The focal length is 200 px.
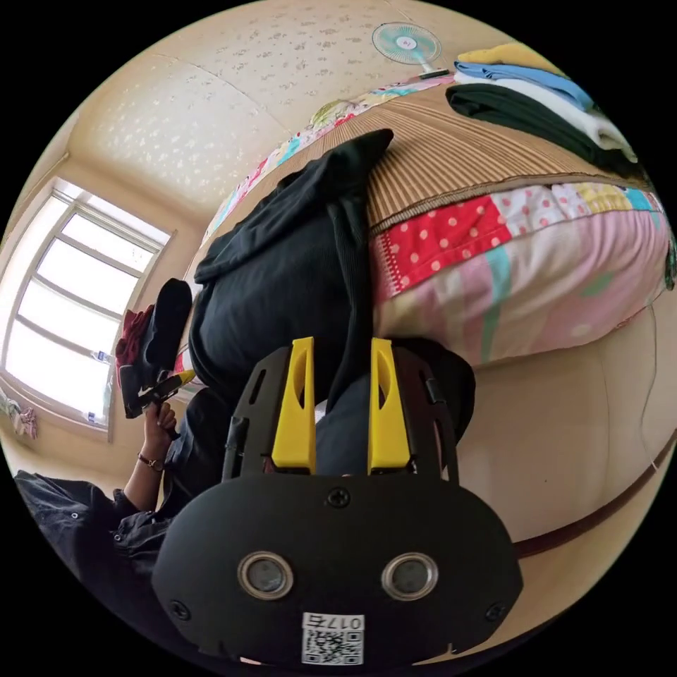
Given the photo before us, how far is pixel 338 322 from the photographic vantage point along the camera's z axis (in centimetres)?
20.7

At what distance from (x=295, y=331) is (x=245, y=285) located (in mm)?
141

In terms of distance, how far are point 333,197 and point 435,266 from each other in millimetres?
172

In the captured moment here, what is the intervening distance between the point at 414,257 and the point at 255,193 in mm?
962

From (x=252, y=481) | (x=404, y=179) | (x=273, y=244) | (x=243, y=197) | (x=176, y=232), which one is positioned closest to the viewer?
(x=252, y=481)

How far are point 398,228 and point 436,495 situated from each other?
207 millimetres

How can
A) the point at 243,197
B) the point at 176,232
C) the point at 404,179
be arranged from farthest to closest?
the point at 176,232 > the point at 243,197 > the point at 404,179

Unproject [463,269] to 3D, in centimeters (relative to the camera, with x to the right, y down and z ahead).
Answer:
(10.7, -6.4, 14.2)

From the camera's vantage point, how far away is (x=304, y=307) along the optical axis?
222 millimetres

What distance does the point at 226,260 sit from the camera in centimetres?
37.2

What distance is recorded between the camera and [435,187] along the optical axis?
0.15m

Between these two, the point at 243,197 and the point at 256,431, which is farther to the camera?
the point at 243,197

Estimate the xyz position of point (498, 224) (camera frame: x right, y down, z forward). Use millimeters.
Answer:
(139, -103, 117)

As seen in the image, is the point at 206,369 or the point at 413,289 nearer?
the point at 413,289

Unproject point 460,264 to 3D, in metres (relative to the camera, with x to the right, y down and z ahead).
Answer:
(0.104, -0.069, 0.142)

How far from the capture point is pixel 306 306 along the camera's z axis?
8.69 inches

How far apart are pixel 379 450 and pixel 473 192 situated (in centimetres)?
22.7

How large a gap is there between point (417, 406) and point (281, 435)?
5.5 cm

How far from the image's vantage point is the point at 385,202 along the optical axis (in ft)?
0.62

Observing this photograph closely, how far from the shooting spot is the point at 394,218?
0.17 meters

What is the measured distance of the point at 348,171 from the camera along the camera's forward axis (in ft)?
0.71

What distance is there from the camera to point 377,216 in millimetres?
187
